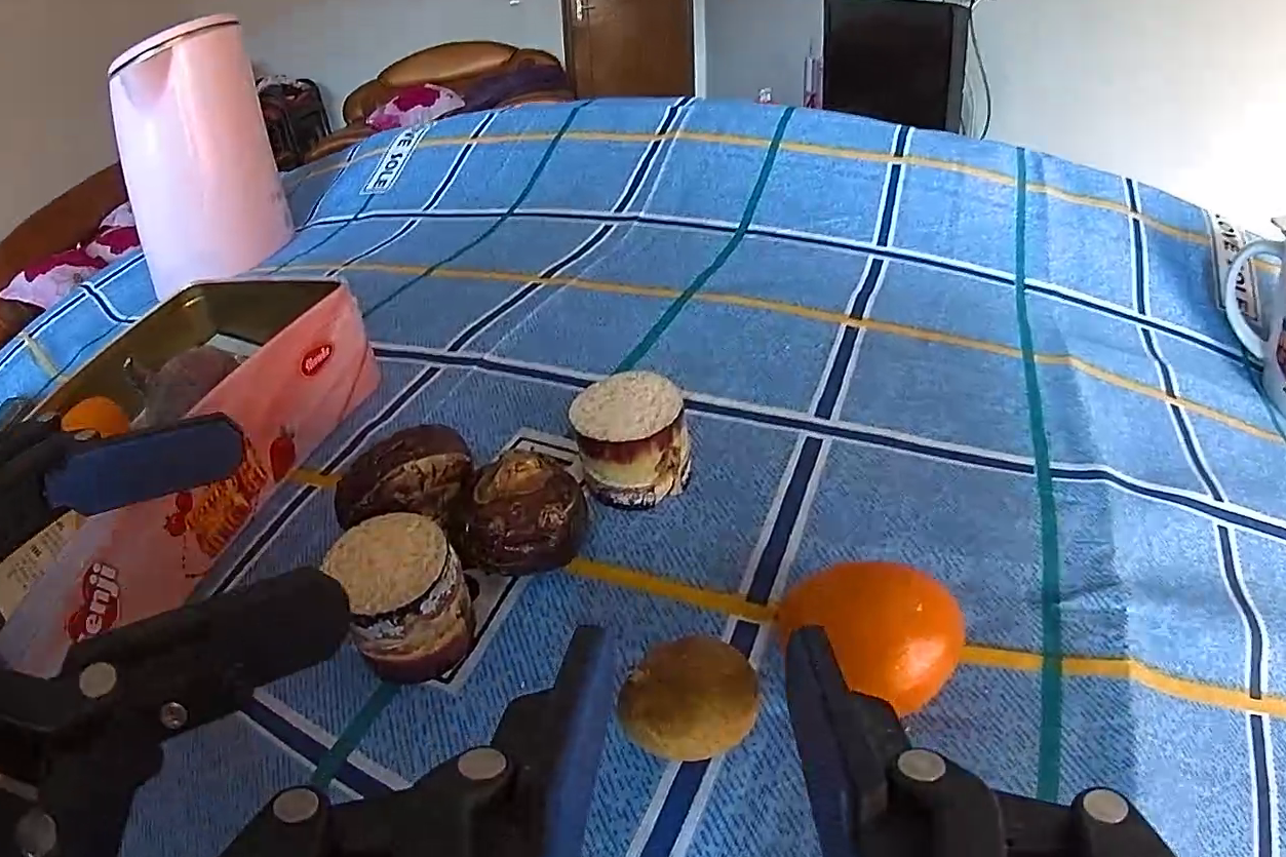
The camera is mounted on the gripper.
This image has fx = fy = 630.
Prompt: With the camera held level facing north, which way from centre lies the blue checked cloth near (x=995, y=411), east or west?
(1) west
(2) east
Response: (2) east

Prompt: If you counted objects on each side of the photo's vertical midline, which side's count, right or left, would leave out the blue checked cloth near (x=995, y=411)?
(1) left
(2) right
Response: (1) left

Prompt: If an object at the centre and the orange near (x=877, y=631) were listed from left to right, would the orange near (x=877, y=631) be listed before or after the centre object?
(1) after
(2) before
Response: (1) after

